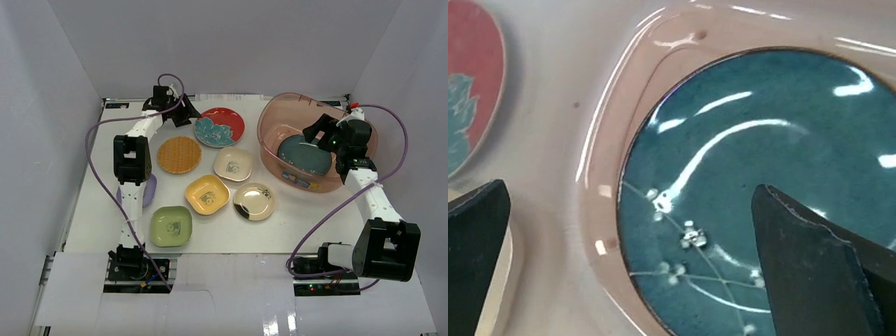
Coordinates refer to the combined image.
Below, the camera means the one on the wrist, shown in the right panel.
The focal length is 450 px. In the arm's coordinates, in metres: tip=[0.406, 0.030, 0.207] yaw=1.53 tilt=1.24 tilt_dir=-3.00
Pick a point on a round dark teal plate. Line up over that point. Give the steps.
Round dark teal plate: pixel (843, 149)
Where the gripper would land: (764, 243)
Offset right in the image ≈ 0.058 m
Offset up in the image ≈ 0.054 m
Image right, in the arm's axes = (cos(yaw), sin(yaw)) = (cos(1.53), sin(1.53)) = (0.041, 0.999)
Image up, in the arm's axes = (-sin(yaw), cos(yaw)) = (-0.999, 0.041)
Move = offset right × image right + offset up × image up = 0.058 × (0.041, 0.999) + 0.054 × (-0.999, 0.041) = (-0.052, 0.060) m
New position = tip + move = (0.406, 0.030) + (-0.052, 0.060) = (0.354, 0.090) m
Length of the move = √((-0.052)² + 0.060²) = 0.079 m
Already lined up (within 0.02 m)? 0.079 ≥ 0.02, so no
